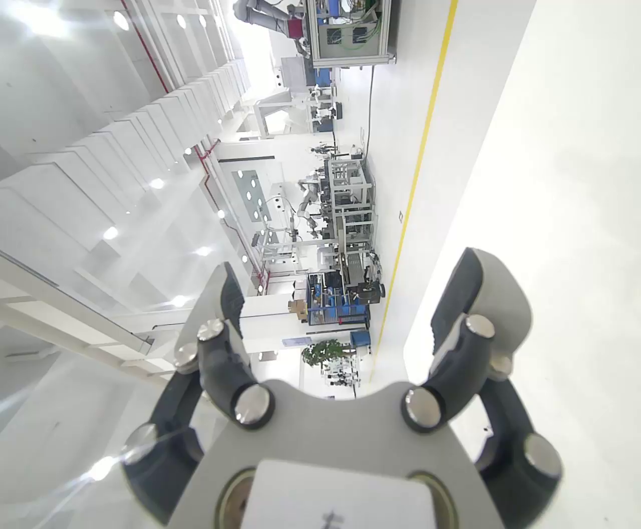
**Is the spot at pixel (492,150) less than 0.1 m from the camera?
A: Yes
B: No**
B

**Between the spot at pixel (225,84) and the spot at pixel (408,125), which is further from where the shot was taken?
A: the spot at pixel (225,84)
B: the spot at pixel (408,125)**
A

**Tell me the distance between the camera and the spot at pixel (492,390).
A: 0.08 m
B: 0.14 m
C: 0.28 m
D: 0.04 m**
A

**Which would the camera see as farther away: the spot at pixel (334,107) or the spot at pixel (298,306)?
A: the spot at pixel (298,306)
B: the spot at pixel (334,107)**
B

**Are the camera and the spot at pixel (396,43) separated by more than 6 m?
A: No
B: Yes**
A

